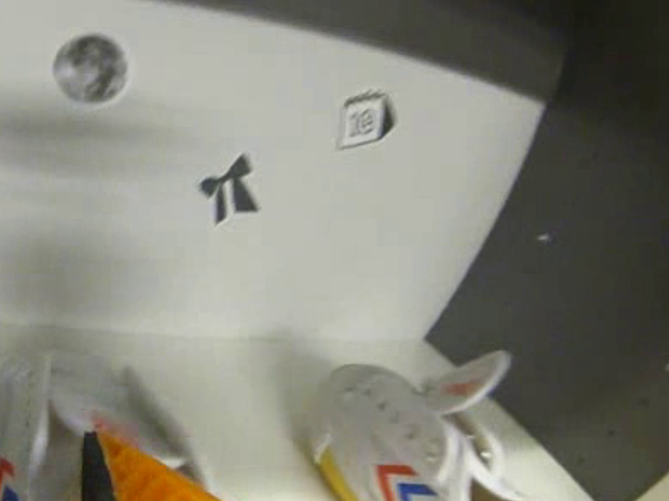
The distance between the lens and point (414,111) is 35.8 cm.
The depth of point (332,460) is 26.8 cm.
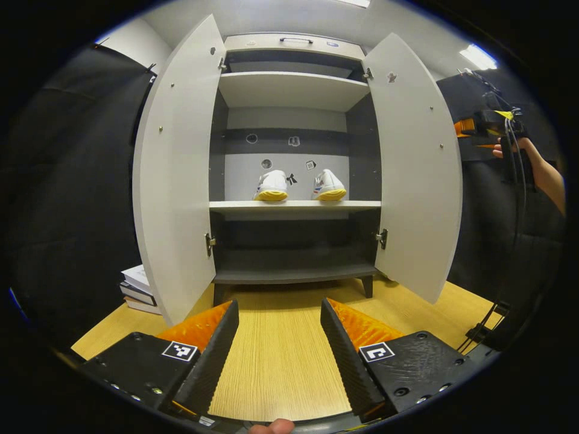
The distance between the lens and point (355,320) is 10.6 cm.
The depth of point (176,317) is 23.3 cm.
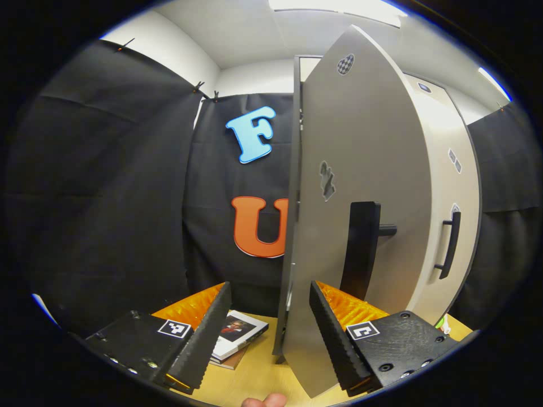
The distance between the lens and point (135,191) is 54.7 cm.
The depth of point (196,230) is 75.7 cm.
